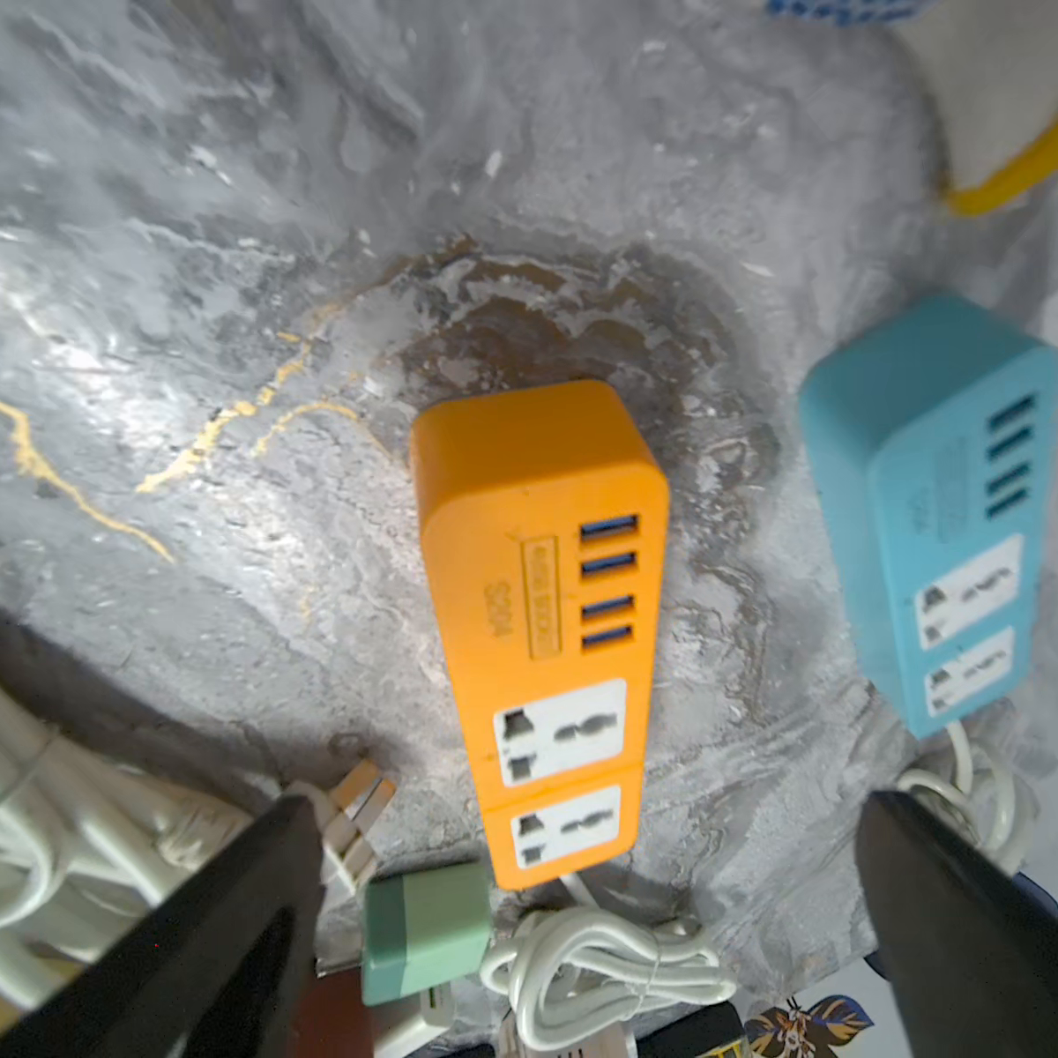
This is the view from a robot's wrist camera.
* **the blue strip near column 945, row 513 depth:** 5.9 inches.
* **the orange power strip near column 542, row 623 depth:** 5.0 inches.
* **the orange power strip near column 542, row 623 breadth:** 1.9 inches.
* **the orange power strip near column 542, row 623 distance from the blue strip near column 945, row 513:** 4.1 inches.
